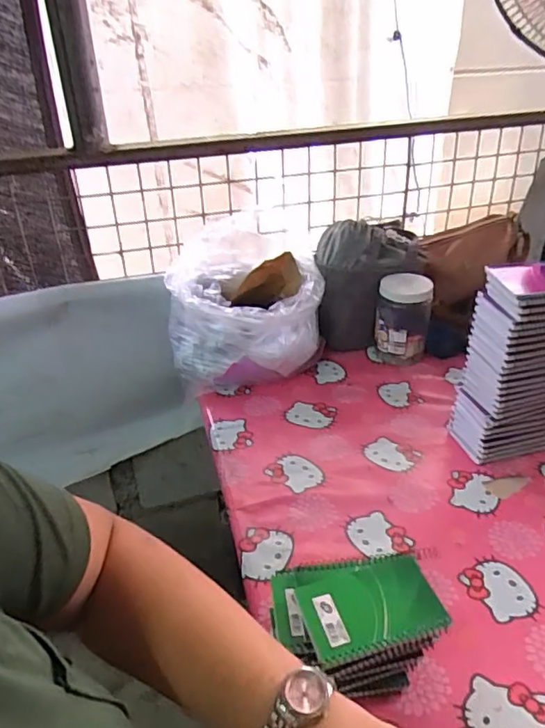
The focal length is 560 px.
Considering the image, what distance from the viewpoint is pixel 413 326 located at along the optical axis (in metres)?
1.036

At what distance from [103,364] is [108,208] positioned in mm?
306

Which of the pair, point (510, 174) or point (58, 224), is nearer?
point (58, 224)

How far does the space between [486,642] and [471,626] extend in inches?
0.86

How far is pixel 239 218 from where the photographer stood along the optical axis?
3.547ft

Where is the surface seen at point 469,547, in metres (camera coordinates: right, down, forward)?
(0.252, 0.235, 0.711)

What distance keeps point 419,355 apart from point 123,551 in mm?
798

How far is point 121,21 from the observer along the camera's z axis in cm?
142.3

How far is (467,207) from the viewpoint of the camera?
4.111 ft

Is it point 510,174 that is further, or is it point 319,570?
point 510,174

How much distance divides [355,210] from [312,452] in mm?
552

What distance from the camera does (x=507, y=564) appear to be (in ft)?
2.261

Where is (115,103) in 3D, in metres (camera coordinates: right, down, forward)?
(-0.425, -0.702, 1.498)

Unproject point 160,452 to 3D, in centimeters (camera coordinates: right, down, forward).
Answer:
(-25.4, 20.2, 126.5)

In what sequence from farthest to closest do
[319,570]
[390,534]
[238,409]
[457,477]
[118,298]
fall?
1. [118,298]
2. [238,409]
3. [457,477]
4. [390,534]
5. [319,570]

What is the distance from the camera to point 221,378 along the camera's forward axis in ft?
3.319

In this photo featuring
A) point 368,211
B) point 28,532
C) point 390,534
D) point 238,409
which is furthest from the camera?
point 368,211

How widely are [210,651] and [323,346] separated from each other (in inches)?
31.76

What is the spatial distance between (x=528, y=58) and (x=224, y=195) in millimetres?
1639

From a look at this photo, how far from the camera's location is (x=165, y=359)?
3.683ft

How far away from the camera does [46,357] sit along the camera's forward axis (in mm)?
1097

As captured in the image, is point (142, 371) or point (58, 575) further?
point (142, 371)

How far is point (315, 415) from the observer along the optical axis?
3.119 feet
